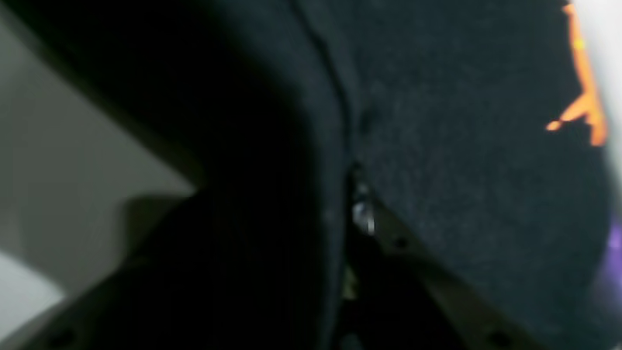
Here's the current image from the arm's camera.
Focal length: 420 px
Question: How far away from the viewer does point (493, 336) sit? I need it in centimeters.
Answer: About 6.2 centimeters from the camera.

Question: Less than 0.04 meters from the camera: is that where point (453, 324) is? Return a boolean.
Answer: False

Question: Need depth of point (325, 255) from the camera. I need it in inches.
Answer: I'd say 3.5 inches.

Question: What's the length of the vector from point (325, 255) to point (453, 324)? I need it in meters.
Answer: My estimate is 0.032 meters.

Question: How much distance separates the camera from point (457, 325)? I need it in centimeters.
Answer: I'd say 6.3 centimeters.

